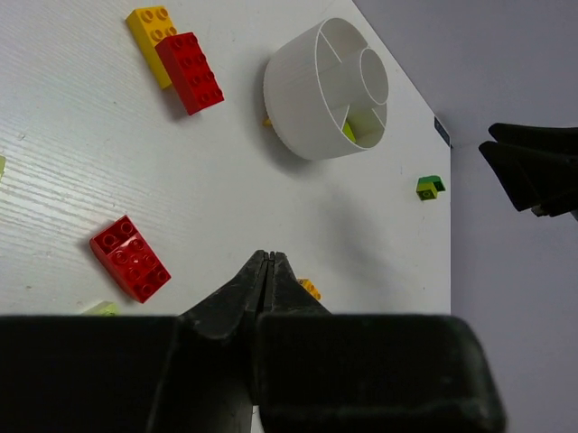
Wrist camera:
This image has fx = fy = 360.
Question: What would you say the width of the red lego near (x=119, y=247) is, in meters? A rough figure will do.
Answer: 0.03 m

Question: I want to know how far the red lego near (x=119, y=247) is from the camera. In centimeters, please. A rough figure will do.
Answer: 26 cm

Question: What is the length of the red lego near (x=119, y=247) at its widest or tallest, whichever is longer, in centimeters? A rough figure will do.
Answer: 6 cm

